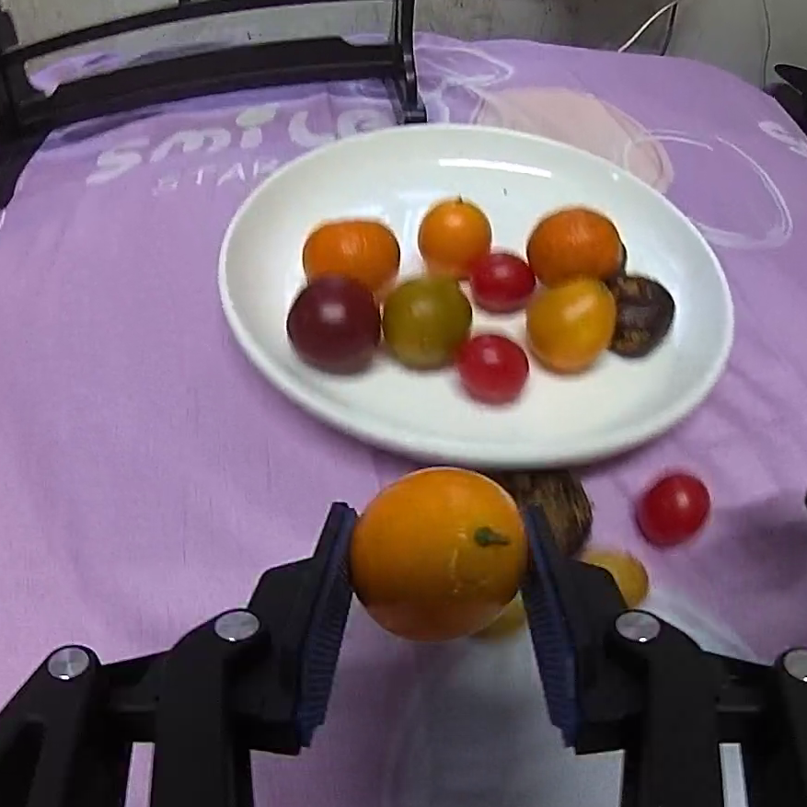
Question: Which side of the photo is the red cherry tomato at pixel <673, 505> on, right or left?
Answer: Right.

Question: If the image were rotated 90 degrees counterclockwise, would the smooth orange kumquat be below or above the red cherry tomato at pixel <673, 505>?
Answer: Below.

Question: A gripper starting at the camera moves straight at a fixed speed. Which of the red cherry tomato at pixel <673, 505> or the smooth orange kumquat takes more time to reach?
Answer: The red cherry tomato.

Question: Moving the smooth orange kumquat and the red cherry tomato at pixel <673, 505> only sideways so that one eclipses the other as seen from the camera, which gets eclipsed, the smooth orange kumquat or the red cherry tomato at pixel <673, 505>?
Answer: The red cherry tomato.

